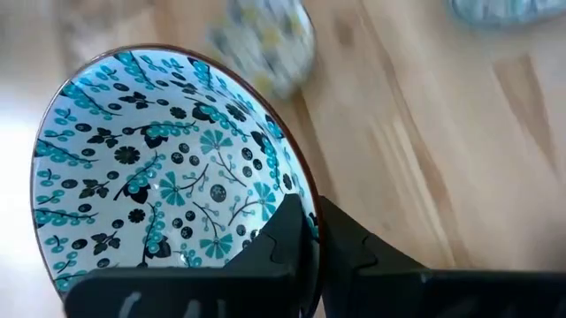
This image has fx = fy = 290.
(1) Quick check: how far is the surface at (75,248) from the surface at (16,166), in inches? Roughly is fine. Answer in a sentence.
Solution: The surface at (75,248) and the surface at (16,166) are 19 inches apart.
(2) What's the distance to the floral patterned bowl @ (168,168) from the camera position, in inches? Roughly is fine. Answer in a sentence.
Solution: In camera coordinates, the floral patterned bowl @ (168,168) has a depth of 6 inches.
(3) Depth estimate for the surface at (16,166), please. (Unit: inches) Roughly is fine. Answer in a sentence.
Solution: From the lens, the surface at (16,166) is about 19 inches away.
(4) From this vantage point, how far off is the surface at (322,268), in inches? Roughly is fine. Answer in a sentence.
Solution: The distance between the lens and the surface at (322,268) is 3 inches.
